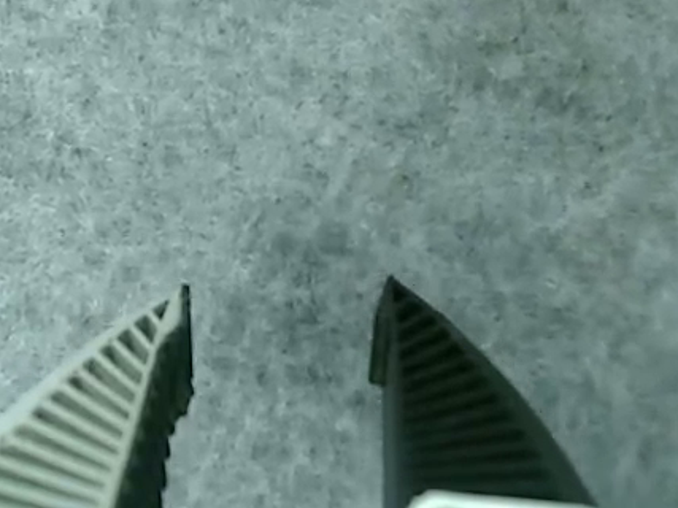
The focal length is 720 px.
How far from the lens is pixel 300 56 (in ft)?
0.533

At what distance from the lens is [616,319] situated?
0.169m

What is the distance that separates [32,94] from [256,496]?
10.2cm

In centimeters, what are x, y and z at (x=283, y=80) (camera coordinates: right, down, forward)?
(-1.3, -4.0, 16.2)

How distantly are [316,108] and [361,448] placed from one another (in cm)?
7.6

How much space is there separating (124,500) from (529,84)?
0.129 metres

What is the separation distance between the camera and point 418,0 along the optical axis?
6.57 inches

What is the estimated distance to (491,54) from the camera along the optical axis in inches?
6.64

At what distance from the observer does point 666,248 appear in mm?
171

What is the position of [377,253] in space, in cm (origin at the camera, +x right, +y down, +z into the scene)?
(0.9, 0.0, 16.4)

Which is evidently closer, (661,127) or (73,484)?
(73,484)

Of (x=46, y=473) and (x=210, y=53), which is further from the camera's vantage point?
(x=210, y=53)

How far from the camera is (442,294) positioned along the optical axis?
165 millimetres

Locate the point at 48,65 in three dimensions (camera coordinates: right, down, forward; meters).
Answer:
(-0.066, -0.043, 0.156)

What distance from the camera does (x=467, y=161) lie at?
167 mm

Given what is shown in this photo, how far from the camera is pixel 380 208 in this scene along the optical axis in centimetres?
16.4

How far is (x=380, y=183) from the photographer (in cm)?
16.4

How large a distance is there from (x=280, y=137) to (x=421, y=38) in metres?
0.040

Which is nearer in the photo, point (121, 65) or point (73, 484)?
point (73, 484)

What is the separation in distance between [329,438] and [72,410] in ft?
0.245

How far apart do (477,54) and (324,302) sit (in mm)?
67
